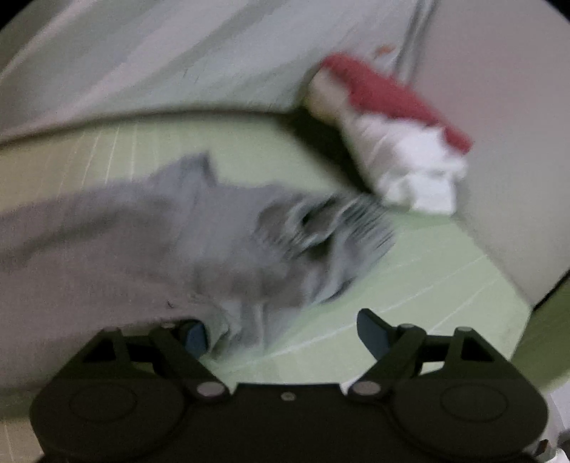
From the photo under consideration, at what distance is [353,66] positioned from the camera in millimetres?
380

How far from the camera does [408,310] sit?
27.5 cm

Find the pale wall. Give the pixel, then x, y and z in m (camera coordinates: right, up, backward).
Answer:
[499,125], at (0.415, 0.244, -0.365)

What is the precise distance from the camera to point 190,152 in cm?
39.2

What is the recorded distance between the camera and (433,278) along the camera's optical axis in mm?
330

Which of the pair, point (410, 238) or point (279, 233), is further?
point (410, 238)

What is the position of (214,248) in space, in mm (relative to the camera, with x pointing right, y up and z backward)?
(-76, -2, -254)

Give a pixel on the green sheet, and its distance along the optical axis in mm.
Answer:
(428, 278), 327 mm

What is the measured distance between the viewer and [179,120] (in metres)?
0.484

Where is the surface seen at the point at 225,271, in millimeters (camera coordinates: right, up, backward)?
(-61, -22, -237)

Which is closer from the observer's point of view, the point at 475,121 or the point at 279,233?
the point at 279,233

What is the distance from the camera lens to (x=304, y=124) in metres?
0.516

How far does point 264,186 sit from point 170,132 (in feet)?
0.837

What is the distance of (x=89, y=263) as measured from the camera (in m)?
0.196

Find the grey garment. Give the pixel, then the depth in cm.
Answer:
(160,242), 24.0 cm

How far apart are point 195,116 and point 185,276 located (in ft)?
1.443

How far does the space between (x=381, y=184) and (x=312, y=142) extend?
0.219 m

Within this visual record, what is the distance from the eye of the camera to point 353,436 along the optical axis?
0.040 m

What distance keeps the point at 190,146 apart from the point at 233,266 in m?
0.277

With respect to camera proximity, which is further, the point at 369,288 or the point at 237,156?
the point at 237,156
